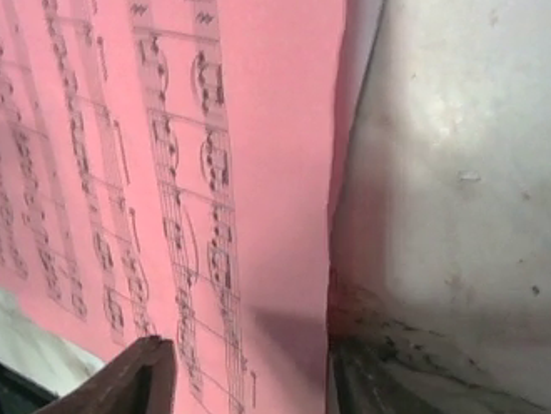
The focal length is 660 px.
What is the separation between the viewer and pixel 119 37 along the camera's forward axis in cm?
16.0

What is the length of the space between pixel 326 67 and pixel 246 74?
0.069 ft

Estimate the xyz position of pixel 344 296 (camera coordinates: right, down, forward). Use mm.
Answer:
(15, 20, 143)

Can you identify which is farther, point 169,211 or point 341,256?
point 169,211

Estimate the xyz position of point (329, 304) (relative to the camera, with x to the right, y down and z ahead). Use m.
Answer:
(0.012, 0.022, 0.148)

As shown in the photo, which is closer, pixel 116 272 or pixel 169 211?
pixel 169 211

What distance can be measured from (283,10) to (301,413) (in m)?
0.096

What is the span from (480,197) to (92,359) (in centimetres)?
19.9

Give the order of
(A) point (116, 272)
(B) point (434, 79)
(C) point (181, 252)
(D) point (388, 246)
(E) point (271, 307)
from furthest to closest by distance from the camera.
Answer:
1. (A) point (116, 272)
2. (C) point (181, 252)
3. (E) point (271, 307)
4. (D) point (388, 246)
5. (B) point (434, 79)

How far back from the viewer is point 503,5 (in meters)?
0.097

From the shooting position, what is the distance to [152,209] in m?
0.179

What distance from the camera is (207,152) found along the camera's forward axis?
0.152 m

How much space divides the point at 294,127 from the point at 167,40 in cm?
3.9

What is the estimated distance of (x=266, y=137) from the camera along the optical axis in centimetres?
13.7

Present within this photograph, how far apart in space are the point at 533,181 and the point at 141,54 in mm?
95

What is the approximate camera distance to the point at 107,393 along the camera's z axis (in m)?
0.104

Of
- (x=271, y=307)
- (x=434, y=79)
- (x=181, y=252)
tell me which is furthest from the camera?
(x=181, y=252)

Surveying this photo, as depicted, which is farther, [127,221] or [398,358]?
[127,221]

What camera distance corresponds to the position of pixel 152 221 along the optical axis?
7.12 inches

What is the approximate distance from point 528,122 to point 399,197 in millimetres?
29

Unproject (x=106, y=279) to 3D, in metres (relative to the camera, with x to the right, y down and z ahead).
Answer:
(-0.056, 0.024, 0.216)

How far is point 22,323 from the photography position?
30.7 centimetres

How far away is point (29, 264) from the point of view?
0.258 m
